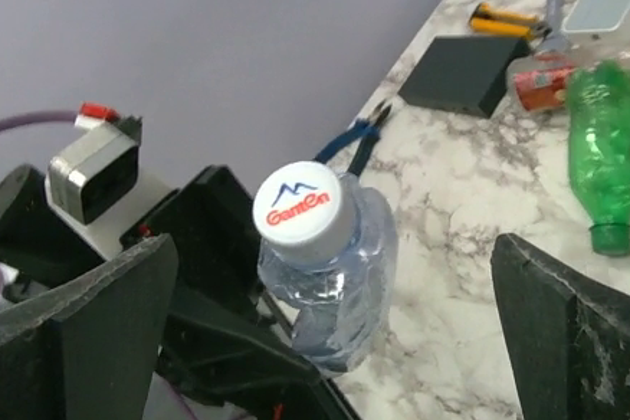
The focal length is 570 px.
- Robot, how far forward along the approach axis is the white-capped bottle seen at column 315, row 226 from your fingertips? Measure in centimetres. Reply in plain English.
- The axial distance from the jaws to the white-capped bottle seen at column 315, row 226 is 2.3 centimetres.
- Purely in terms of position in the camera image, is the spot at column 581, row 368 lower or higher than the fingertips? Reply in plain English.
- The spot at column 581, row 368 is lower in the camera image.
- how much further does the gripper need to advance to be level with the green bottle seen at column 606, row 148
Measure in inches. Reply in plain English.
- In the pointing direction, the distance still to close between the jaws and the green bottle seen at column 606, row 148 is 8.5 inches.
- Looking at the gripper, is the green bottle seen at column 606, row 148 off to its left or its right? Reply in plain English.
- Relative to the gripper, the green bottle seen at column 606, row 148 is on the right.
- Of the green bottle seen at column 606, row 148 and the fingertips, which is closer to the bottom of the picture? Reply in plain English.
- The fingertips are nearer the bottom of the picture than the green bottle seen at column 606, row 148.
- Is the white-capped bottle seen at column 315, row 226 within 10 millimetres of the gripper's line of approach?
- no
